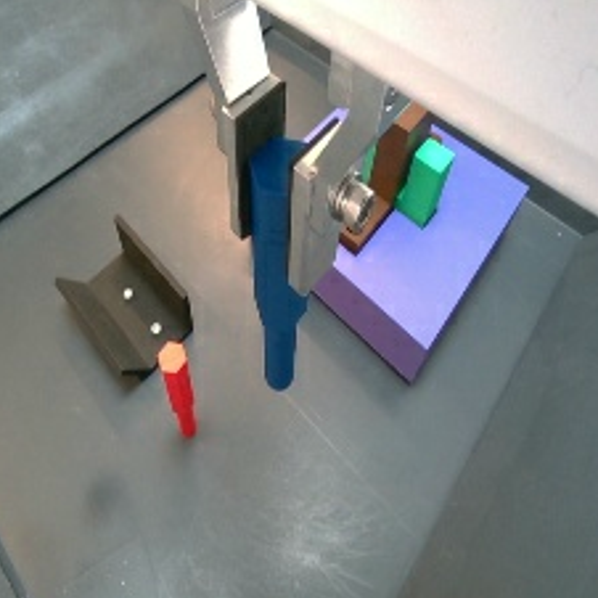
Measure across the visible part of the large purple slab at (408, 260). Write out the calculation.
True size ≈ 23.0 cm
Opposite edges: (363, 337), (473, 153)
Apparent size = √((473 − 363)² + (337 − 153)²) = 214 px
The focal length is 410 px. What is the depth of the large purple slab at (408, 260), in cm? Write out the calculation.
Distance from the camera = focal length × true size / apparent size = 410 × 23.0 / 214 = 44.1 cm
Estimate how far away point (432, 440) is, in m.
0.399
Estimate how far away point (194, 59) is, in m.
0.645
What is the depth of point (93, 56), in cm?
56.8
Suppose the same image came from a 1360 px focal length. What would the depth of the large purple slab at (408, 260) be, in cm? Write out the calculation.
Distance from the camera = focal length × true size / apparent size = 1360 × 23.0 / 214 = 146.2 cm
